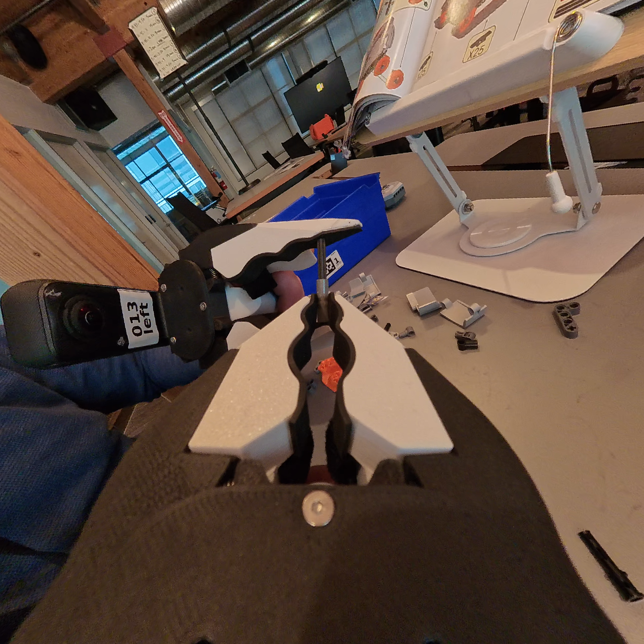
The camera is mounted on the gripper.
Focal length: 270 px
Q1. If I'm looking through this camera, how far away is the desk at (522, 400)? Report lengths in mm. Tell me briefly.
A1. The range from the camera to the desk at (522, 400) is 189 mm.

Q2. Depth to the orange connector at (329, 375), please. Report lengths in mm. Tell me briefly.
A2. From the lens, the orange connector at (329, 375) is about 293 mm away.

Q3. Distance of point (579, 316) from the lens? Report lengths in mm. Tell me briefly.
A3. Relative to the camera, point (579, 316) sits at a depth of 213 mm.

